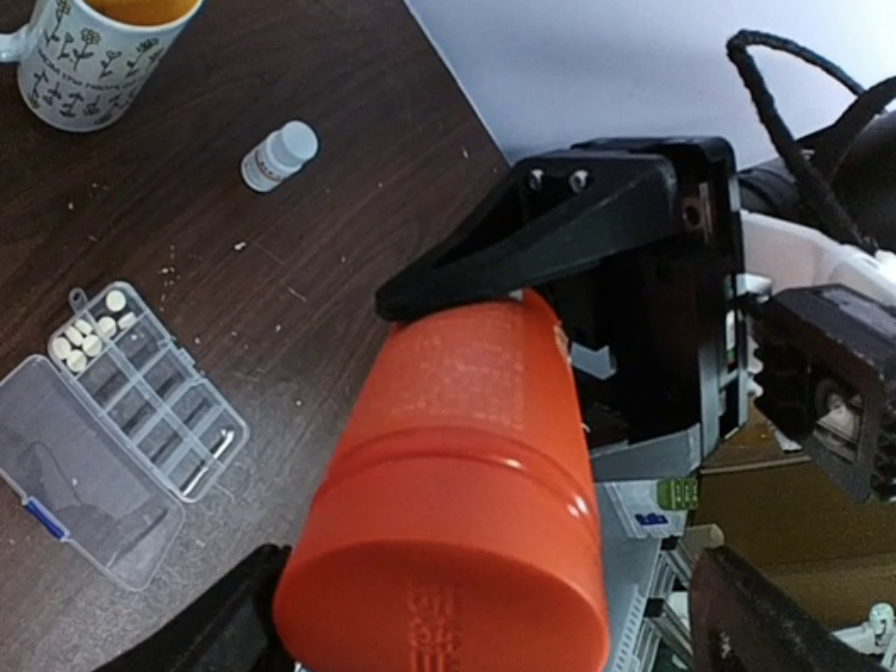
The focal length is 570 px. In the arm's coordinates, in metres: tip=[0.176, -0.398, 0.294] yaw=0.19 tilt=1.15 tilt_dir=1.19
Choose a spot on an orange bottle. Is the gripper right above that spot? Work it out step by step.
Orange bottle: at (447, 557)
Where the gripper would land: (112, 518)
Gap right in the picture: about -0.029 m, after correcting for the viewing angle (in raw pixels, the point is right of the landing spot)
Gap up in the picture: about 0.006 m, after correcting for the viewing angle (in raw pixels, the point is below the landing spot)
Picture right, in the arm's axes = (cos(yaw), sin(yaw)) = (cos(0.19), sin(0.19)) = (0.982, 0.189)
Picture up, in the arm's axes = (-sin(yaw), cos(yaw)) = (-0.189, 0.982)
Move = gap right * picture right + gap up * picture up = -0.029 * (0.982, 0.189) + 0.006 * (-0.189, 0.982) = (-0.030, 0.000) m
Target = tip + move = (0.176, -0.398) + (-0.030, 0.000) = (0.146, -0.398) m
Distance to move = sqrt((-0.030)^2 + 0.000^2) = 0.030 m
Lined up (within 0.02 m)? 0.030 >= 0.02, so no
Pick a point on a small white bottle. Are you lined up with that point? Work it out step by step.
Small white bottle: at (289, 146)
Where the gripper would land: (112, 518)
Gap right in the picture: about 0.046 m
Gap up in the picture: about 0.249 m
Picture right, in the arm's axes = (cos(yaw), sin(yaw)) = (cos(0.19), sin(0.19)) = (0.982, 0.189)
Picture up, in the arm's axes = (-sin(yaw), cos(yaw)) = (-0.189, 0.982)
Move = gap right * picture right + gap up * picture up = 0.046 * (0.982, 0.189) + 0.249 * (-0.189, 0.982) = (-0.002, 0.253) m
Target = tip + move = (0.176, -0.398) + (-0.002, 0.253) = (0.174, -0.145) m
Distance to move = sqrt((-0.002)^2 + 0.253^2) = 0.253 m
Lined up (within 0.02 m)? 0.253 >= 0.02, so no
